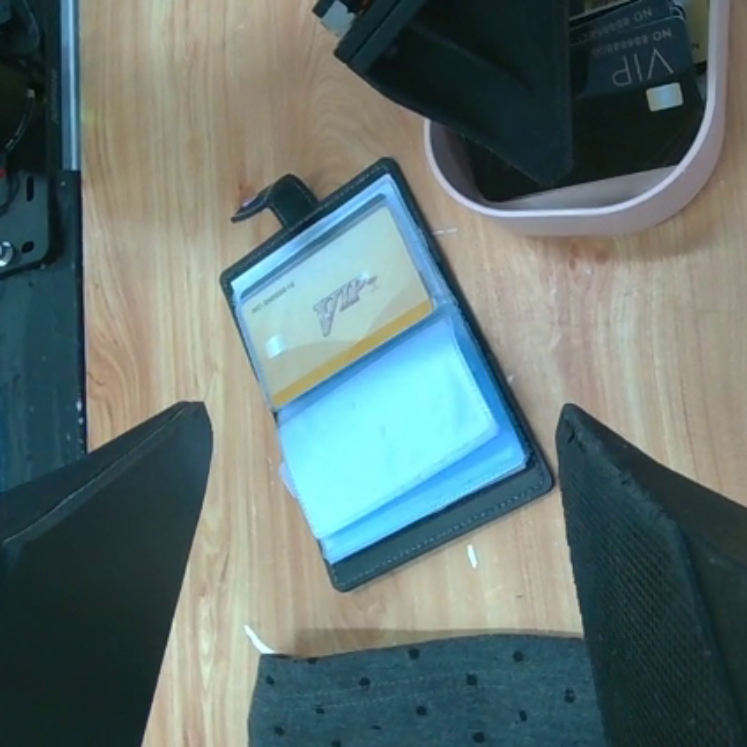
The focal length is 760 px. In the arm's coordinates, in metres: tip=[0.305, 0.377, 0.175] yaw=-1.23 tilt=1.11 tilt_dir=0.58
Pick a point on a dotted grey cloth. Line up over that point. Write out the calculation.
Dotted grey cloth: at (481, 689)
Going straight down, the gripper lands at: (565, 441)
Gap right in the image ≈ -0.035 m
Gap up in the image ≈ -0.092 m
Image right, in the arm's axes = (cos(yaw), sin(yaw)) = (cos(-1.23), sin(-1.23)) = (0.334, -0.942)
Image up, in the arm's axes = (-sin(yaw), cos(yaw)) = (0.942, 0.334)
Move = gap right * image right + gap up * image up = -0.035 * (0.334, -0.942) + (-0.092) * (0.942, 0.334) = (-0.098, 0.002) m
Target = tip + move = (0.305, 0.377) + (-0.098, 0.002) = (0.207, 0.379) m
Distance to move = sqrt((-0.098)^2 + 0.002^2) = 0.098 m
Lined up before the move (within 0.02 m)? 0.098 >= 0.02, so no
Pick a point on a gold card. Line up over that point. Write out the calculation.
Gold card: at (347, 296)
Going straight down, the gripper lands at: (565, 441)
Gap right in the image ≈ -0.088 m
Gap up in the image ≈ 0.062 m
Image right, in the arm's axes = (cos(yaw), sin(yaw)) = (cos(-1.23), sin(-1.23)) = (0.334, -0.942)
Image up, in the arm's axes = (-sin(yaw), cos(yaw)) = (0.942, 0.334)
Move = gap right * image right + gap up * image up = -0.088 * (0.334, -0.942) + 0.062 * (0.942, 0.334) = (0.029, 0.104) m
Target = tip + move = (0.305, 0.377) + (0.029, 0.104) = (0.334, 0.481) m
Distance to move = sqrt(0.029^2 + 0.104^2) = 0.108 m
Lined up before the move (within 0.02 m)? 0.108 >= 0.02, so no
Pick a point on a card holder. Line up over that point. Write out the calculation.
Card holder: at (414, 460)
Going straight down, the gripper lands at: (565, 441)
Gap right in the image ≈ -0.053 m
Gap up in the image ≈ -0.007 m
Image right, in the arm's axes = (cos(yaw), sin(yaw)) = (cos(-1.23), sin(-1.23)) = (0.334, -0.942)
Image up, in the arm's axes = (-sin(yaw), cos(yaw)) = (0.942, 0.334)
Move = gap right * image right + gap up * image up = -0.053 * (0.334, -0.942) + (-0.007) * (0.942, 0.334) = (-0.024, 0.048) m
Target = tip + move = (0.305, 0.377) + (-0.024, 0.048) = (0.281, 0.425) m
Distance to move = sqrt((-0.024)^2 + 0.048^2) = 0.054 m
Lined up before the move (within 0.02 m)? 0.054 >= 0.02, so no
